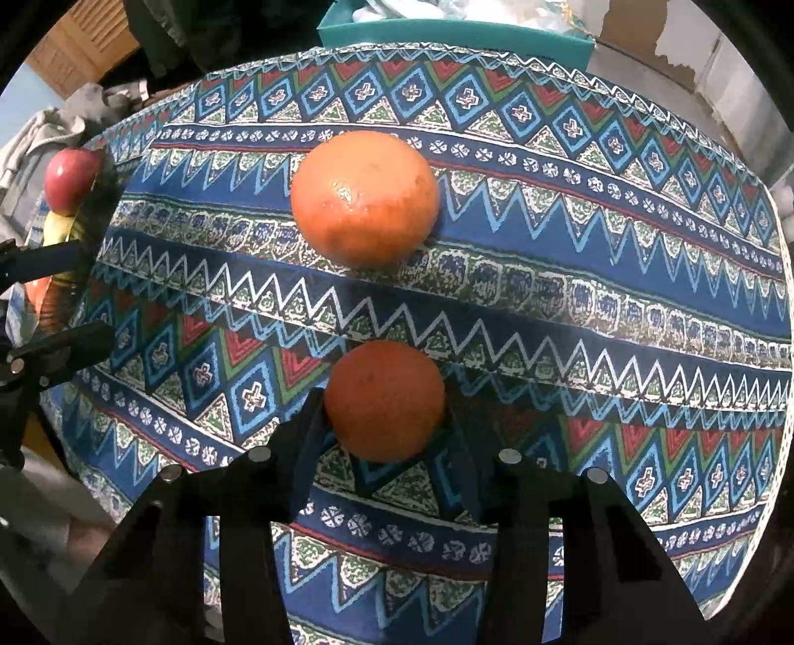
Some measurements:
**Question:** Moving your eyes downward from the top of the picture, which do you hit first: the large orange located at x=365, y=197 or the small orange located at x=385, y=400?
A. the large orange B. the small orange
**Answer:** A.

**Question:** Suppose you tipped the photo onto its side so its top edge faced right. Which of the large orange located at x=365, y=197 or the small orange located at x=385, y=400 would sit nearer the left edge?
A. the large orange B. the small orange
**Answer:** B.

